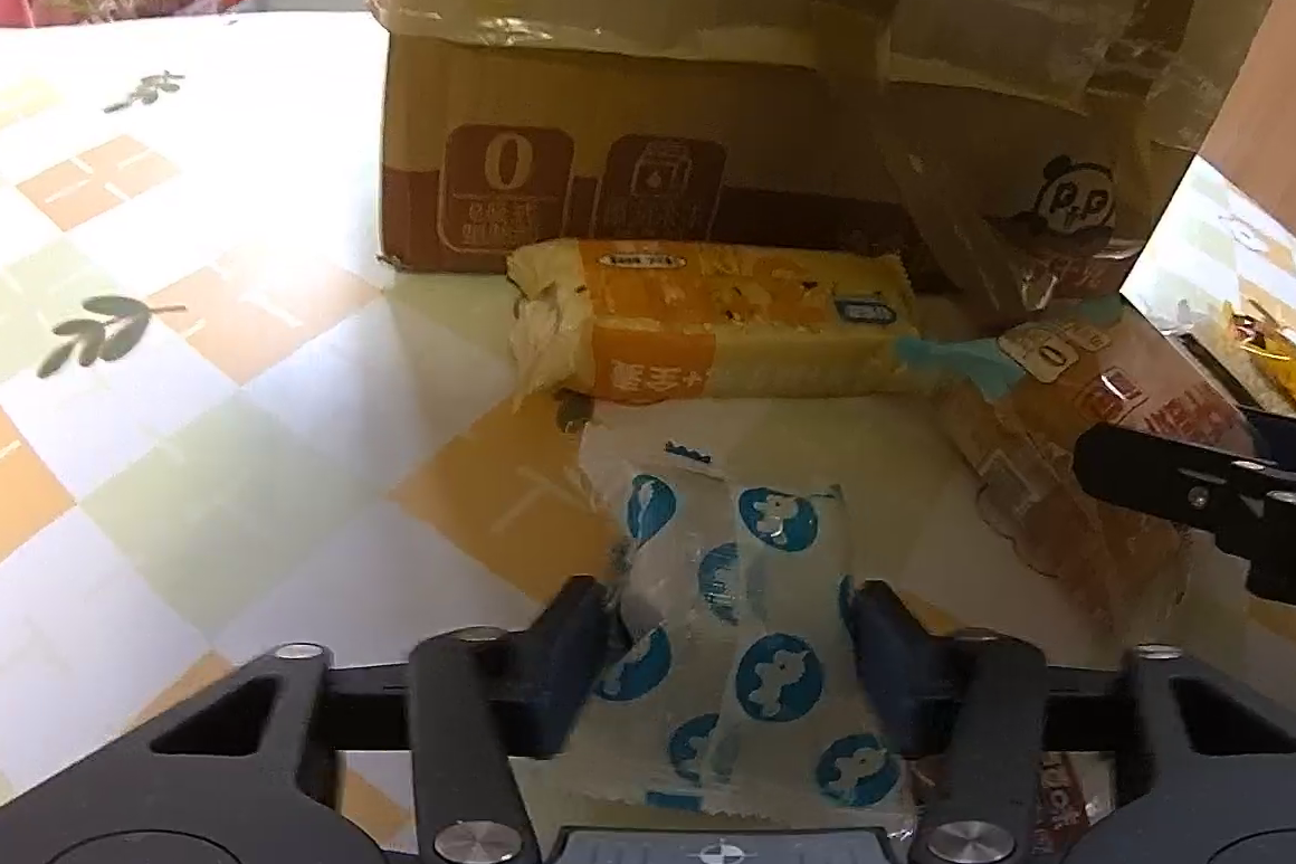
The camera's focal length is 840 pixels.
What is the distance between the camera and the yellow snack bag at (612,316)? 20.3 centimeters
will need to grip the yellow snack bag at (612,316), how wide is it 4.2 centimeters
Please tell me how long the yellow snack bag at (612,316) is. 10.8 centimeters
